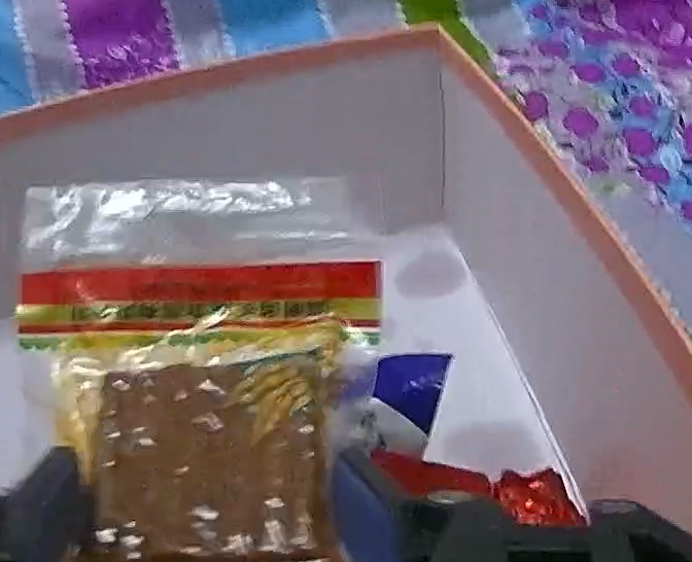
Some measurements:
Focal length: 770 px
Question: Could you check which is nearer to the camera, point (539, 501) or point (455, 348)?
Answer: Point (539, 501), I think.

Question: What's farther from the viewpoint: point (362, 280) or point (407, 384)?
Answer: Point (407, 384) is deeper.

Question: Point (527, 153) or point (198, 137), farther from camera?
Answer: Point (198, 137).

